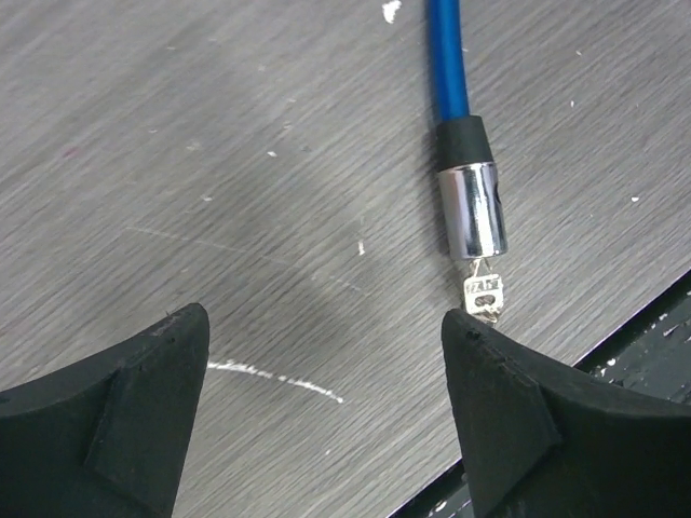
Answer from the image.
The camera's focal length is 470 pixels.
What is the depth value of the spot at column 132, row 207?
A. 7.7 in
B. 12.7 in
A. 7.7 in
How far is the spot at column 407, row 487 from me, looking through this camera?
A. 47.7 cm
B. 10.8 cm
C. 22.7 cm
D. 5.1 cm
C. 22.7 cm
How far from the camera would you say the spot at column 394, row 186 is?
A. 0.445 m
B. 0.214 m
B. 0.214 m
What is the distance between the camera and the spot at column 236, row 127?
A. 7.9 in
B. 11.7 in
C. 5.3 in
A. 7.9 in
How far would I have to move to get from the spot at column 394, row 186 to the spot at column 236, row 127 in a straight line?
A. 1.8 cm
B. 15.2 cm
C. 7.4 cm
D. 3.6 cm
C. 7.4 cm
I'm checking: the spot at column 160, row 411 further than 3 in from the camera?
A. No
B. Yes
B. Yes
